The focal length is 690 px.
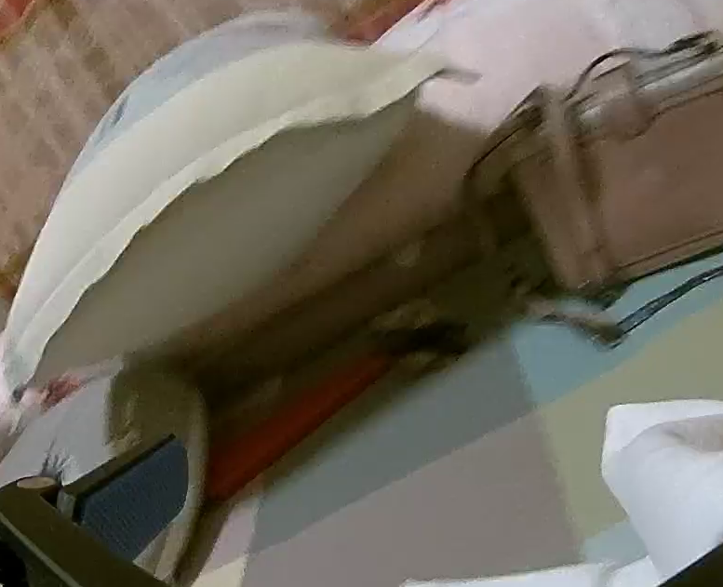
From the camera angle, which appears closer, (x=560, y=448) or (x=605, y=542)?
(x=605, y=542)

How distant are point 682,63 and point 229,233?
1.117 ft

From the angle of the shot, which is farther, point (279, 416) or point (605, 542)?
point (279, 416)

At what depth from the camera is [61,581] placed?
0.228 feet

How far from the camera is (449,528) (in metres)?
0.386

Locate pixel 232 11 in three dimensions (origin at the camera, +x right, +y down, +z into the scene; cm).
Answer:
(-43.0, -90.7, 209.4)

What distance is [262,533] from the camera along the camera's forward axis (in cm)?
49.4

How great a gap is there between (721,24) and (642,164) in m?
0.223

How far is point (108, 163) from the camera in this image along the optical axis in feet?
1.649

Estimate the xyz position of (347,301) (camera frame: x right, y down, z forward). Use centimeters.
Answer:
(-1.3, 0.8, 64.9)

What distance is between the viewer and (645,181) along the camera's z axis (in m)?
0.441

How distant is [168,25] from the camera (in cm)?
210.7

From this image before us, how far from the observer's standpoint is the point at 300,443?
1.873ft

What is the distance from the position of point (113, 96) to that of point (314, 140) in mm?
1999

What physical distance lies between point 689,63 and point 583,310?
7.50 inches

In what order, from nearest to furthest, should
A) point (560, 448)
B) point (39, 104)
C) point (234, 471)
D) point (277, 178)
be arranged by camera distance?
1. point (560, 448)
2. point (277, 178)
3. point (234, 471)
4. point (39, 104)

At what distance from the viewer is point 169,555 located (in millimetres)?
493

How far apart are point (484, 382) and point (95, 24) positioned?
212.3cm

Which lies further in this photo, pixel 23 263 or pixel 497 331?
pixel 23 263

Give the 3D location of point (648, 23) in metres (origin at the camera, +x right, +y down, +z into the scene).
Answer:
(0.255, -0.244, 0.553)

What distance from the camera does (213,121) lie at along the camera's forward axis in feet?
1.551

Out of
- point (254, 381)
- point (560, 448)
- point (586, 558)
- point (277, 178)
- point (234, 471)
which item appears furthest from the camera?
point (254, 381)

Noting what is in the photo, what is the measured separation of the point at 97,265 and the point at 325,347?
0.258 meters
